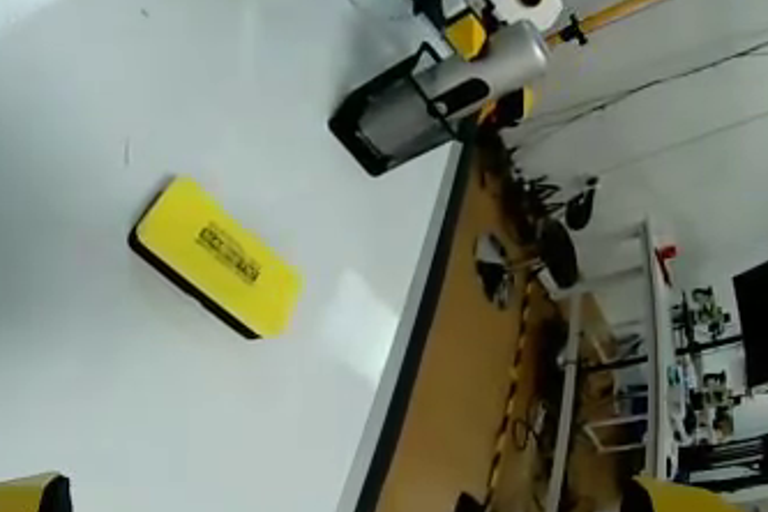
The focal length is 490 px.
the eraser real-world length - 11.6 centimetres
